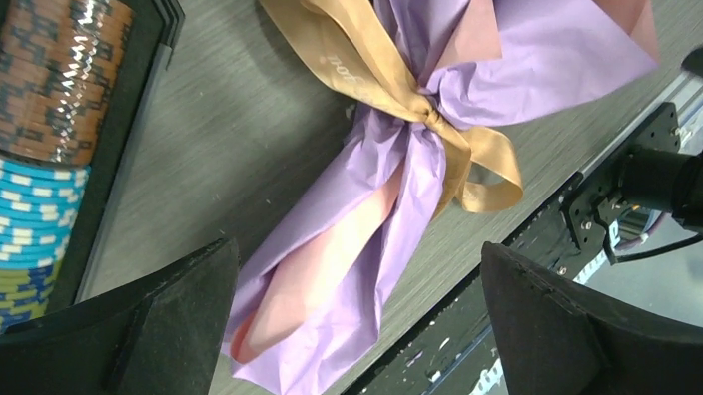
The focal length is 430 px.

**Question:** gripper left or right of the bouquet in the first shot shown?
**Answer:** left

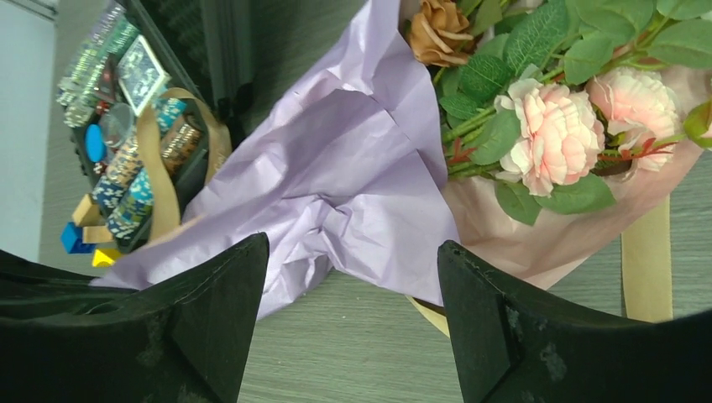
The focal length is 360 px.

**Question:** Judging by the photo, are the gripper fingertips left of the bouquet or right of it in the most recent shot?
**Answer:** left

